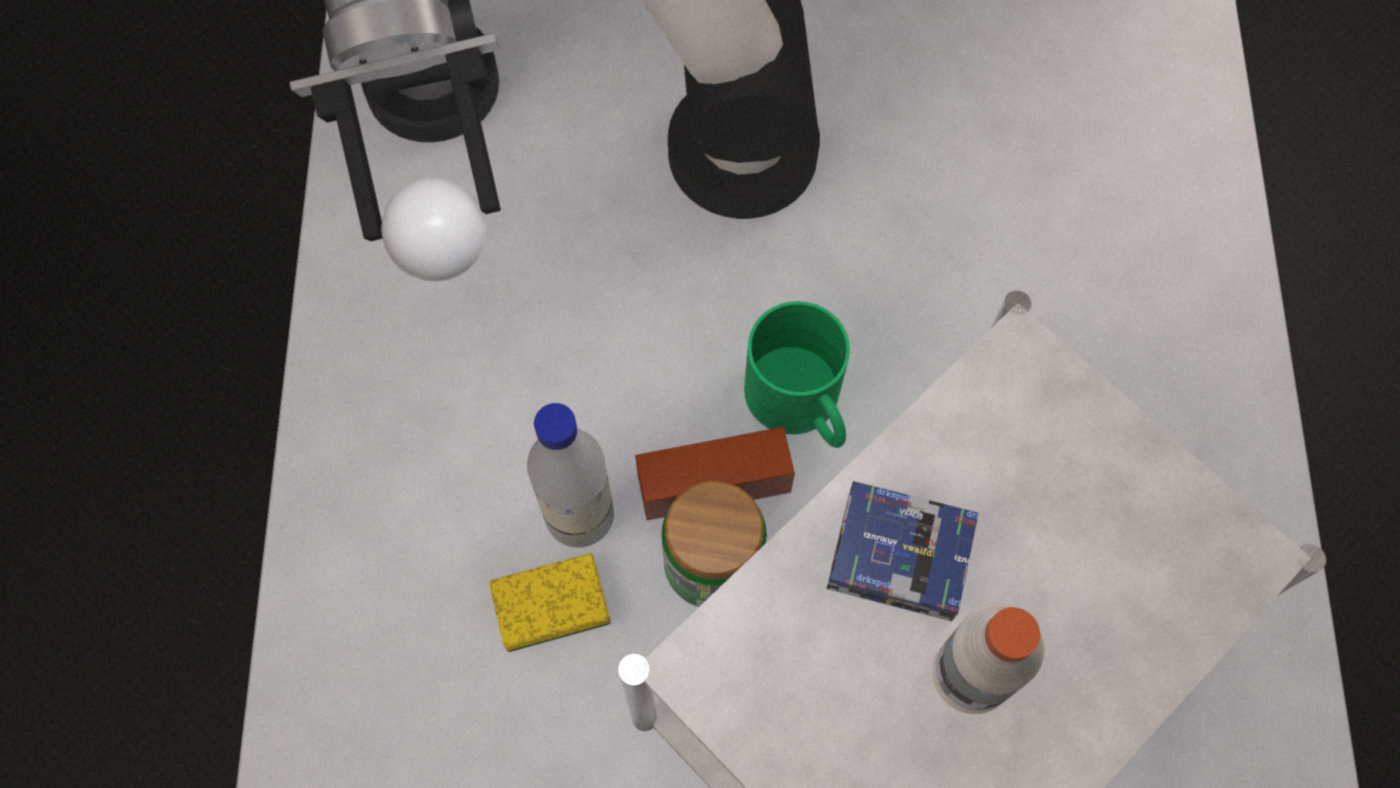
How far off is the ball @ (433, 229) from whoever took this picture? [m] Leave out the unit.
0.892
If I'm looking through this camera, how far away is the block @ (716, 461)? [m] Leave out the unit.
1.193
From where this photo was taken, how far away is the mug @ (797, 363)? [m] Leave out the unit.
1.281
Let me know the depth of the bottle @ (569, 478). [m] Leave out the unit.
1.074
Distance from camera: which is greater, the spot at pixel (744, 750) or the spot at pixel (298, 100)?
spot at pixel (298, 100)
